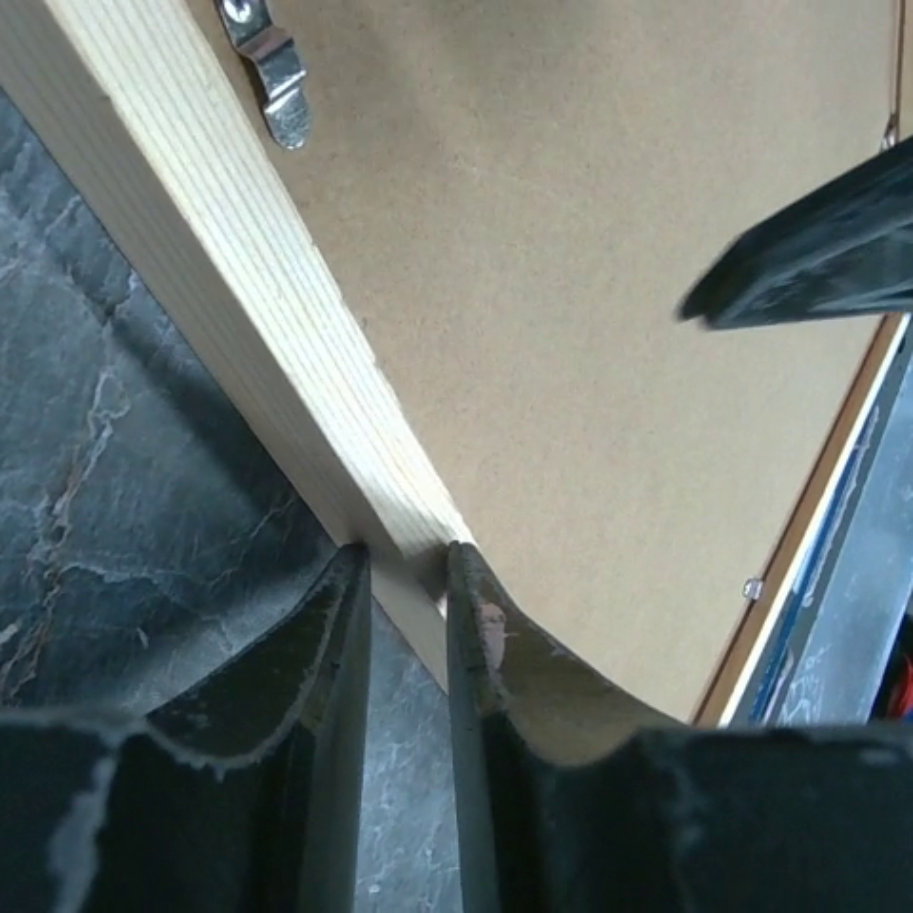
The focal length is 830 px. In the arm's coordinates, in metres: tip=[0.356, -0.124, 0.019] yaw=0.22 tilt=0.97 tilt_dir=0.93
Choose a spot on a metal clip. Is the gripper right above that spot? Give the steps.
Metal clip: at (259, 38)
Going straight down, the gripper lands at: (405, 561)
Offset right in the picture ≈ -0.025 m
Offset up in the picture ≈ 0.084 m
Picture right, in the arm's axes = (cos(yaw), sin(yaw)) = (cos(0.22), sin(0.22)) = (0.976, 0.218)
Picture up, in the arm's axes = (-sin(yaw), cos(yaw)) = (-0.218, 0.976)
Move = offset right * picture right + offset up * picture up = -0.025 * (0.976, 0.218) + 0.084 * (-0.218, 0.976) = (-0.043, 0.077) m
Goal = tip + move = (0.356, -0.124) + (-0.043, 0.077) = (0.313, -0.047) m
Length of the move = sqrt((-0.043)^2 + 0.077^2) = 0.088 m
Lined up (within 0.02 m)? 0.088 >= 0.02, so no
